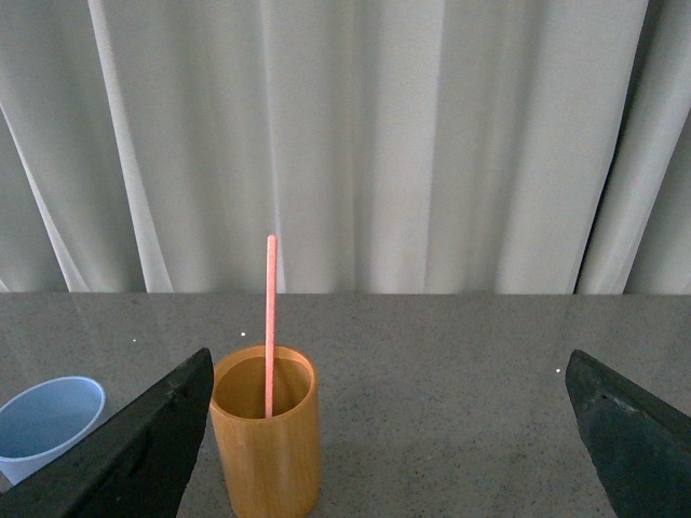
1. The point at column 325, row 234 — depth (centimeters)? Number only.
61.6
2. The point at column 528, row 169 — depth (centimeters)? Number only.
57.2
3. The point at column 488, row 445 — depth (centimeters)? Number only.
41.9
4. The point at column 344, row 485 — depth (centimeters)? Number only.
38.5
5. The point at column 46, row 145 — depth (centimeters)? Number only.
53.8
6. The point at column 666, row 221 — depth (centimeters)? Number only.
61.0
